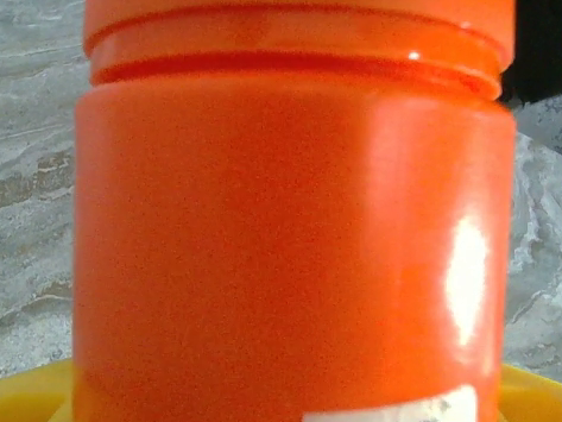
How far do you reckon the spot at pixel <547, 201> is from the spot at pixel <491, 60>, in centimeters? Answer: 52.3 centimeters
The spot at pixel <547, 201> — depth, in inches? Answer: 20.0 inches
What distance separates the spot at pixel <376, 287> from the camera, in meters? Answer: 0.048 meters
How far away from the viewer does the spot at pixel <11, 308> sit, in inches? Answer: 11.2 inches
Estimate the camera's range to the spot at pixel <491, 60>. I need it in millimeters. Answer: 55 millimeters
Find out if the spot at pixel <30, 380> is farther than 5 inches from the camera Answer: No
